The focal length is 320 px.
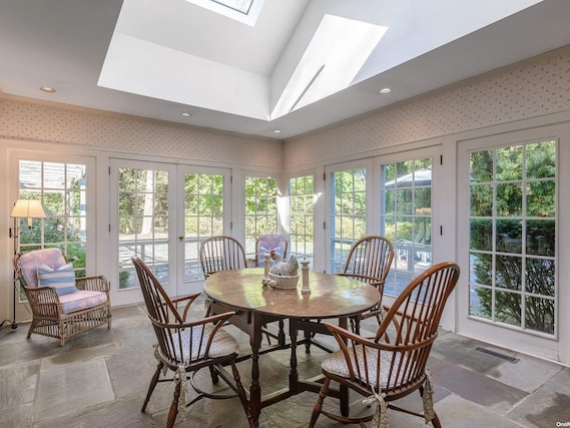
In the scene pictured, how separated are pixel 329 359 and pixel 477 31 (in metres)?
2.47

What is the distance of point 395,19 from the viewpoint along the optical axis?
9.42 feet

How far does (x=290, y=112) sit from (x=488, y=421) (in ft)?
11.4

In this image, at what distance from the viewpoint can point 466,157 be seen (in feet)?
10.7

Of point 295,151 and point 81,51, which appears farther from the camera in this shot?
point 295,151

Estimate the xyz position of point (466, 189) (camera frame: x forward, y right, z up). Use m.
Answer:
(3.27, 1.81, 0.24)

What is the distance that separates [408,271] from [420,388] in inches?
87.9

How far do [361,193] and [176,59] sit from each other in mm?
2798

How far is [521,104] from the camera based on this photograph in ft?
9.42

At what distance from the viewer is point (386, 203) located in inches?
159

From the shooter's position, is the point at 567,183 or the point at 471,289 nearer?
the point at 567,183

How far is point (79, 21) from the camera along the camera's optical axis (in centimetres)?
215

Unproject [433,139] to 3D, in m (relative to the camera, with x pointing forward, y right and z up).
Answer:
(3.51, 1.60, 0.80)

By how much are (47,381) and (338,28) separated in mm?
4075

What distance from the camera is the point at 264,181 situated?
5.49 metres

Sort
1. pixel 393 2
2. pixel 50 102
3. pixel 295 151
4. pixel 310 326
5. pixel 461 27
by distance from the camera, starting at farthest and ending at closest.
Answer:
pixel 295 151 > pixel 50 102 > pixel 393 2 > pixel 461 27 > pixel 310 326

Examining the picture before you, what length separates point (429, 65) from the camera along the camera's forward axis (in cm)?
287

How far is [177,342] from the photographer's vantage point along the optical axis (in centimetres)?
194

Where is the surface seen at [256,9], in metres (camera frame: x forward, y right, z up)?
(3.61, -0.32, 2.32)

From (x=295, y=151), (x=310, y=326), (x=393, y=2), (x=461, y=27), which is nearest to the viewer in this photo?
(x=310, y=326)

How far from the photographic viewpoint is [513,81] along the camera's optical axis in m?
2.90

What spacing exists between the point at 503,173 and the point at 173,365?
3187 mm

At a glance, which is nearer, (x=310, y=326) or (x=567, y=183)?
(x=310, y=326)
